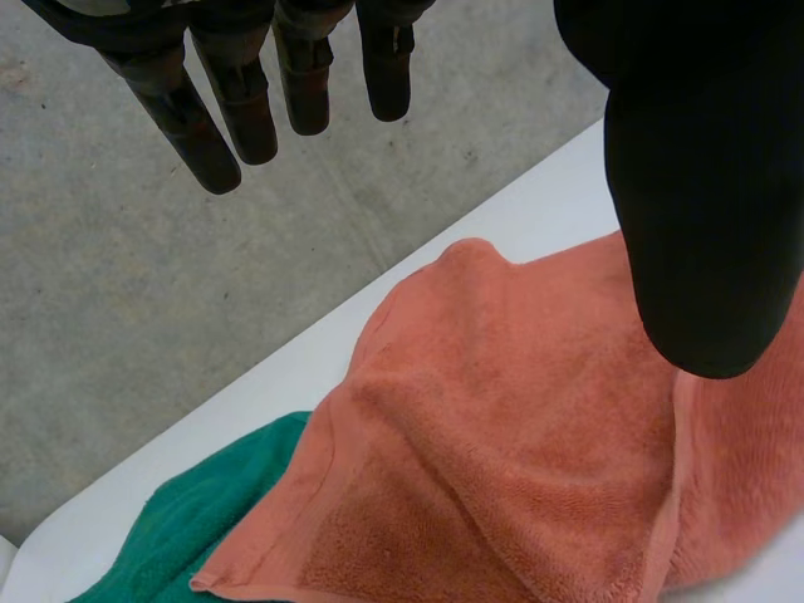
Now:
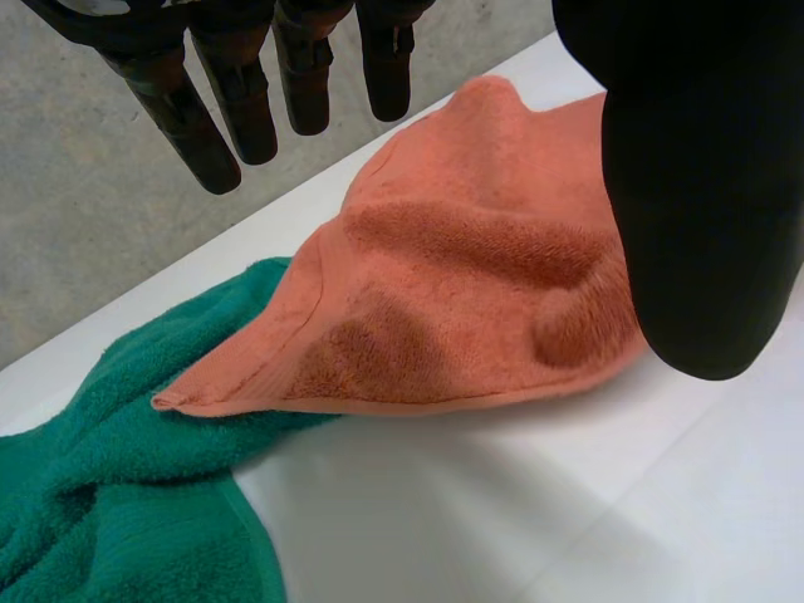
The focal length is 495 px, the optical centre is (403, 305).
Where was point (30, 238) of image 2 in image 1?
[82, 392]
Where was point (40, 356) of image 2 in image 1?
[87, 499]
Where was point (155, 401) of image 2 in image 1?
[192, 583]
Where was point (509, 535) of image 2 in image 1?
out of view
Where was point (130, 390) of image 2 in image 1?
[173, 566]
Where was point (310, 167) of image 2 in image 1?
[324, 306]
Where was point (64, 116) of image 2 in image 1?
[115, 289]
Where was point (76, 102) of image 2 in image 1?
[124, 277]
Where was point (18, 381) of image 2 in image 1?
[67, 526]
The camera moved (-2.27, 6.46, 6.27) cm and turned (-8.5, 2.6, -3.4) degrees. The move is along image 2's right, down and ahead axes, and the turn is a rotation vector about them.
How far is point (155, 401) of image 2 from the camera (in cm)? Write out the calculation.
In image 1: (192, 583)
Lens distortion: small
Without the rotation = (192, 583) rotated by (8.5, -2.6, 3.4) degrees = (167, 485)
Disparity in y = 485 - 401 = 84 px
Pixels from centre = 485 - 305 = 180 px
Depth = (focal length * move down - pixels from centre * move ahead) / disparity = (495 * 6.46 - 180 * 6.27) / 84 = (3197.7 - 1128.6) / 84 = 2069.1 / 84 = 24.6 cm
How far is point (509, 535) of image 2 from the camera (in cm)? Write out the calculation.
In image 1: out of view, so can't triangulate
Depth: about 17.9 cm
